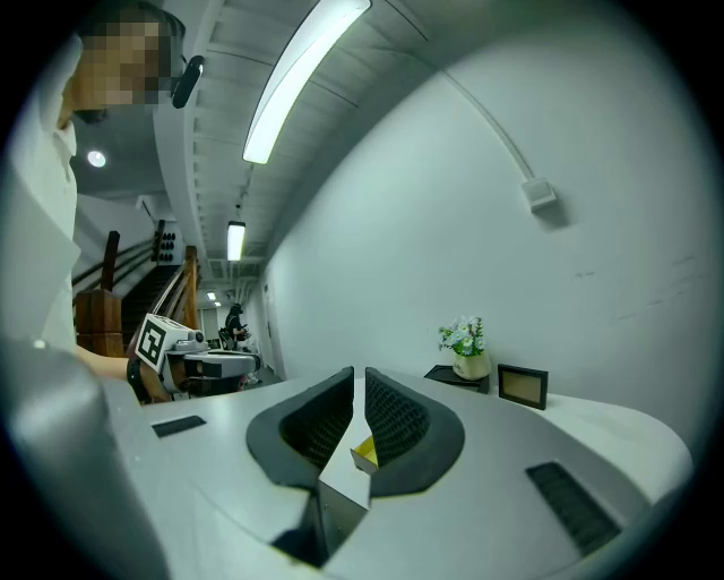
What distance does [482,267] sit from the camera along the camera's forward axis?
0.515 m

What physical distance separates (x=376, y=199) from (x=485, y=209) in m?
0.561

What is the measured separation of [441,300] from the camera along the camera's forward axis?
639mm

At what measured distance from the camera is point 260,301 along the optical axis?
3.619 meters

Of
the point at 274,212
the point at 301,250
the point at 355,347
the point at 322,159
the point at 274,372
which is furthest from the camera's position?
the point at 274,372

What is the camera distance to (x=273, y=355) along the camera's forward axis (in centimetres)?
316.2

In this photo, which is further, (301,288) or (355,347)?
(301,288)

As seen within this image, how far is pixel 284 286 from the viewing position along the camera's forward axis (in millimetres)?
2168

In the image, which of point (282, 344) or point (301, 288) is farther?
point (282, 344)

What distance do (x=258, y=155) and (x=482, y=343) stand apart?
5.256 ft

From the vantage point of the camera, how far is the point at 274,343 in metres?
2.952

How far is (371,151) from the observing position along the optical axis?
0.867 m

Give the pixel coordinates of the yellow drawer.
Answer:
(364,454)

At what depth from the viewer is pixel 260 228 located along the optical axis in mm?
2437

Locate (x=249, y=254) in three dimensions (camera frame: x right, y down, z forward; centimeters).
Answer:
(-220.9, -65.0, 299.1)

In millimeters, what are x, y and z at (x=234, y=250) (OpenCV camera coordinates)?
(-1937, -556, 2237)

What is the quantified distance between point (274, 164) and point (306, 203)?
51.9 cm

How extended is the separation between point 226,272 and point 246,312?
1838 millimetres
